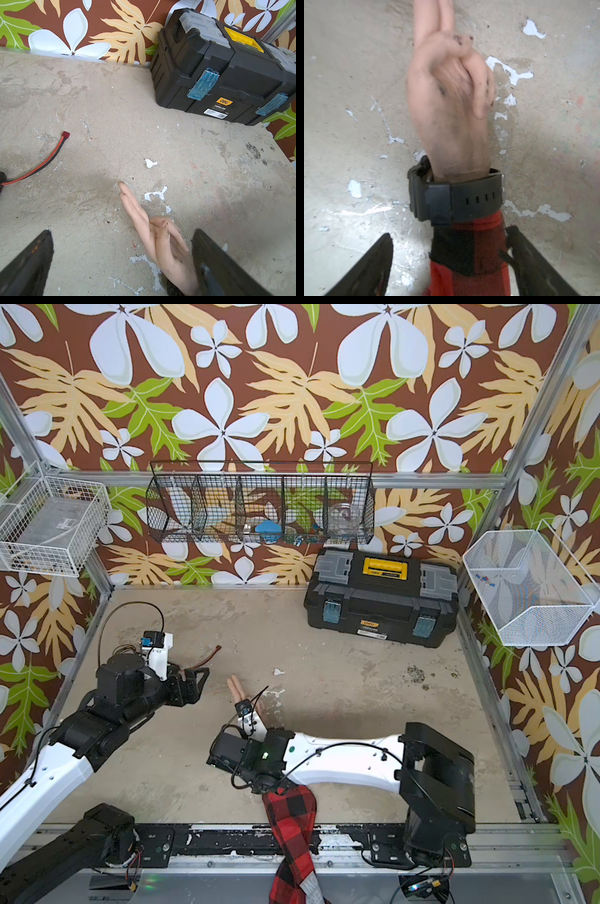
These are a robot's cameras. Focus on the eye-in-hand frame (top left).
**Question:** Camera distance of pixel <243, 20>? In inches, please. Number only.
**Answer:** 24.6

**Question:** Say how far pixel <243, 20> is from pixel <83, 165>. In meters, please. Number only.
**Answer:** 0.710

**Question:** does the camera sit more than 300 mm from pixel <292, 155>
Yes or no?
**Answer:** Yes.

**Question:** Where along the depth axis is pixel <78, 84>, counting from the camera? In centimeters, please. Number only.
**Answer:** 40.7

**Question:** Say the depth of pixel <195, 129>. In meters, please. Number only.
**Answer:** 0.521

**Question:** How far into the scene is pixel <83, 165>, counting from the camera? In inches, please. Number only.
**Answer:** 12.4

